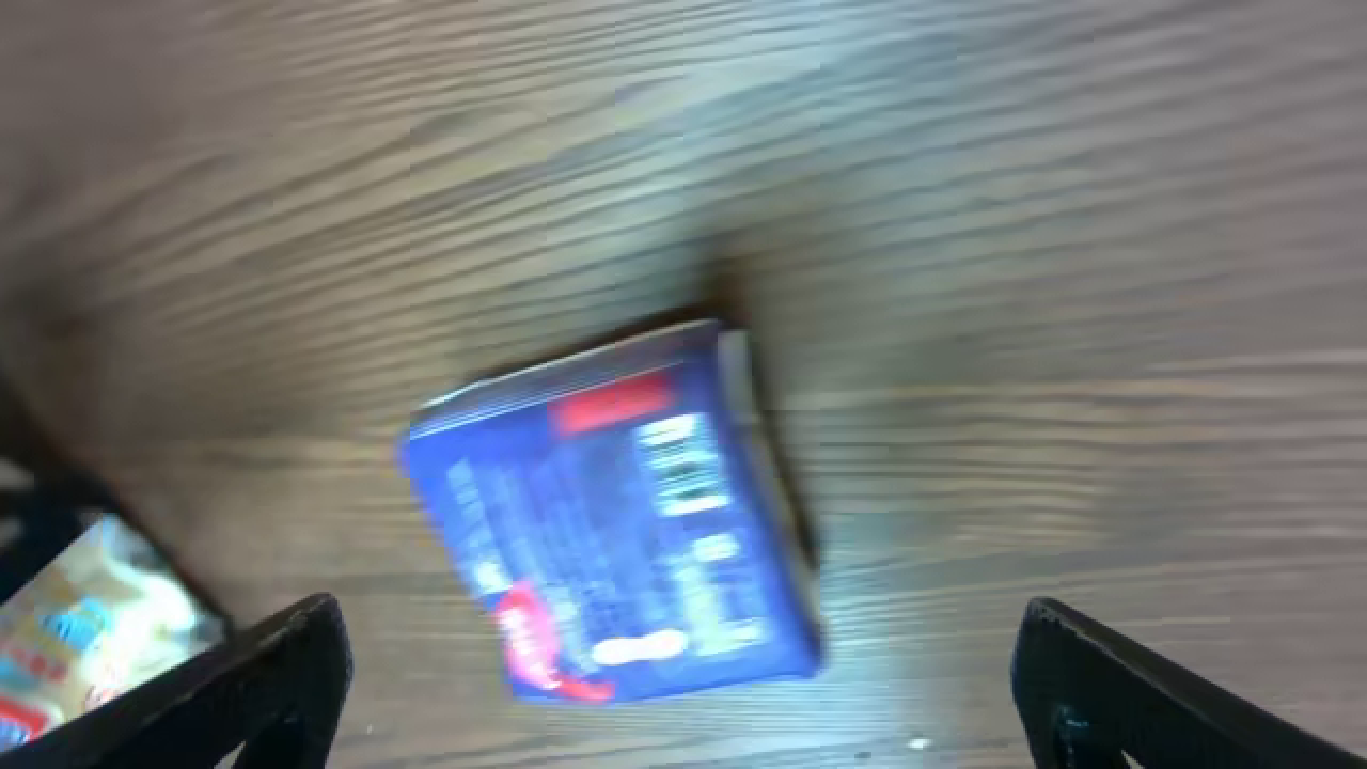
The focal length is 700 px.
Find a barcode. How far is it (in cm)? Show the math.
Location: (676, 441)
Endpoints: (669, 419), (697, 511)
Size in the image = √((697 − 669)² + (511 − 419)²) = 96 px
Physical size ≈ 3.3 cm
Depth = focal length × physical size / size in the image = 700 × 3.3 / 96 = 24.1 cm
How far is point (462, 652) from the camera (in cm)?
32.8
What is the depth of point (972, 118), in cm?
23.3
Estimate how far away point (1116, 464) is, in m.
0.258
